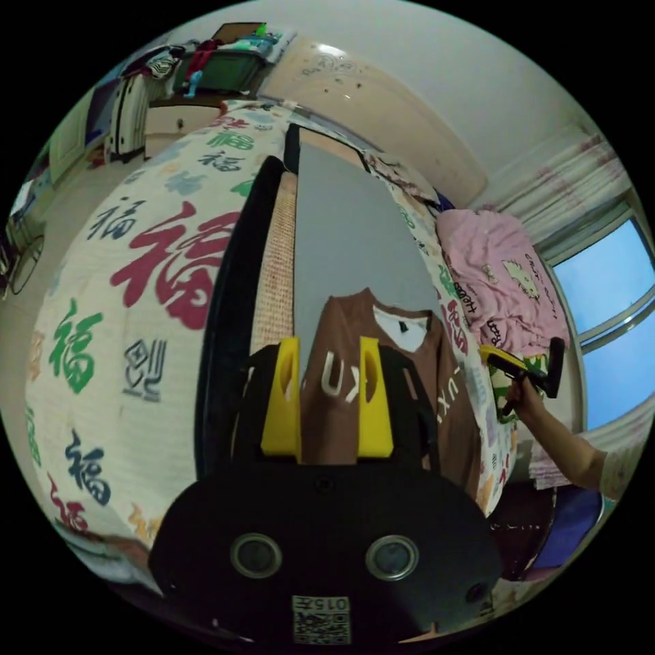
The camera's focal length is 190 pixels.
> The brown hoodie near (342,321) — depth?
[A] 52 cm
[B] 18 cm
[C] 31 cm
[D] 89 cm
[C] 31 cm
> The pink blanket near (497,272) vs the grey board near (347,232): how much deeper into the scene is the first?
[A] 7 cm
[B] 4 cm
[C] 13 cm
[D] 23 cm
[D] 23 cm
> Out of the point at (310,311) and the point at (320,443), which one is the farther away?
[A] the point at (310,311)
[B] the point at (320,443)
[A] the point at (310,311)
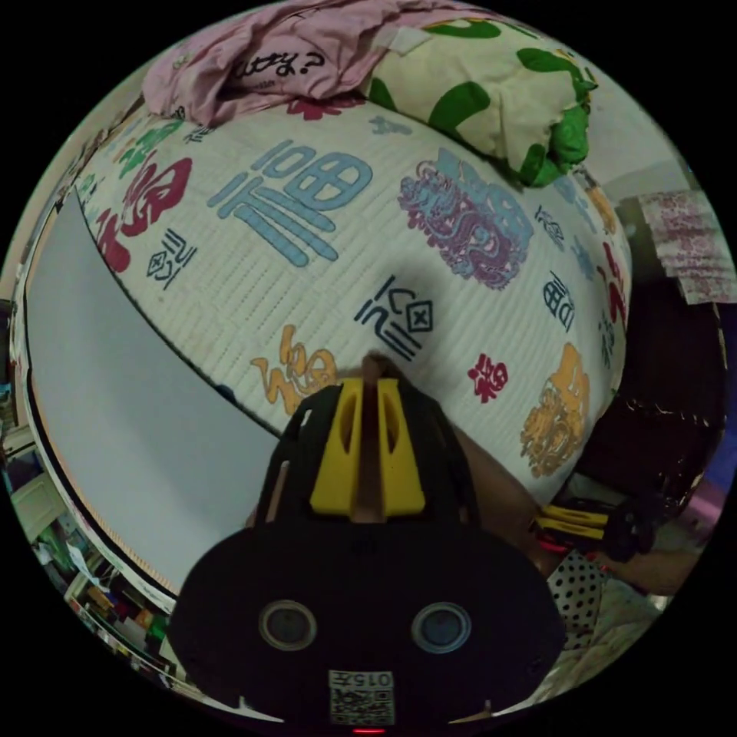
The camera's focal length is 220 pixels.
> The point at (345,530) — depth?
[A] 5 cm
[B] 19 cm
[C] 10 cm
[A] 5 cm
